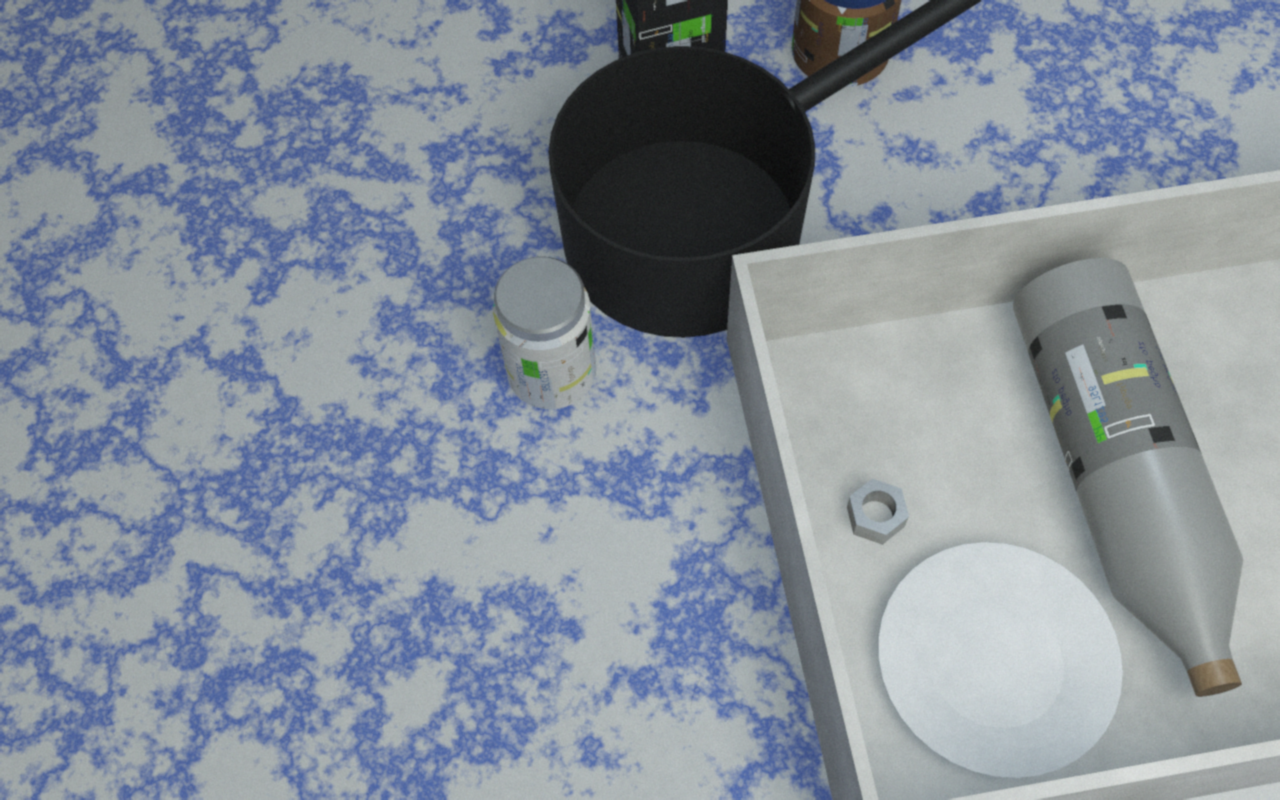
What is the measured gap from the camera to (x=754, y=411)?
97.6 cm

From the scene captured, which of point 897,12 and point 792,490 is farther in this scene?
point 897,12

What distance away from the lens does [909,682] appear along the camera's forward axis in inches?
36.34

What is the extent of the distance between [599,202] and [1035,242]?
35.3 centimetres

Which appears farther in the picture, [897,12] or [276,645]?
[897,12]

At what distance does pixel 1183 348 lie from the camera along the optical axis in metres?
1.050

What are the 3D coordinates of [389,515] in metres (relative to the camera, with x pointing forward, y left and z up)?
(1.004, 0.186, -0.086)

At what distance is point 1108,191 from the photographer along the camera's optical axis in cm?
112.3

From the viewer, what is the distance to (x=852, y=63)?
103.3 cm

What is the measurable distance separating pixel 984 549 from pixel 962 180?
33.8 cm

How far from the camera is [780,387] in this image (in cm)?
104.3

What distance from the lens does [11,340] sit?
108.0cm

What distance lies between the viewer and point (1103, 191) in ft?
3.685

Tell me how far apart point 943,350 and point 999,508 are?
136mm

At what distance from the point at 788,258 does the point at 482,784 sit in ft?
1.380

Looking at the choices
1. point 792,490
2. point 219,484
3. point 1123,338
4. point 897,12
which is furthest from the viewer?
point 897,12

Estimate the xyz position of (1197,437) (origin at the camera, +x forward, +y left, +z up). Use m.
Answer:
(1.015, -0.419, -0.028)
